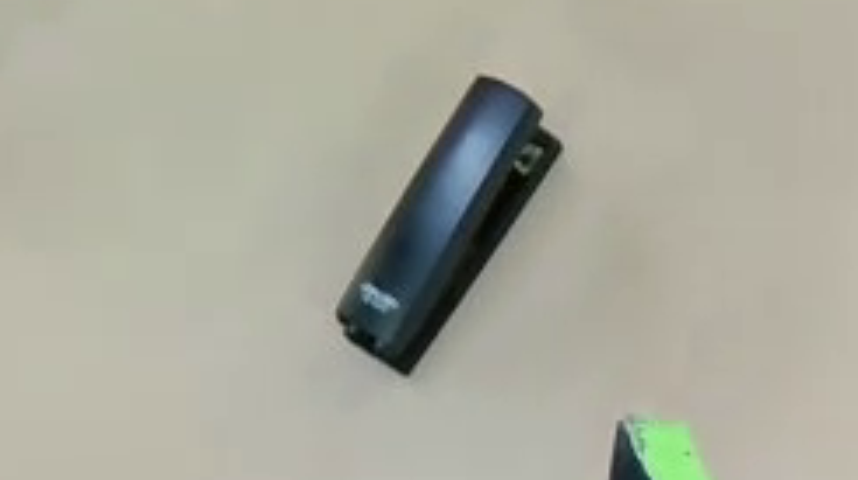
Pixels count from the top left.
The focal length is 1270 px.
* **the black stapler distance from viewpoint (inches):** 19.0
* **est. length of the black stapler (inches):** 4.5
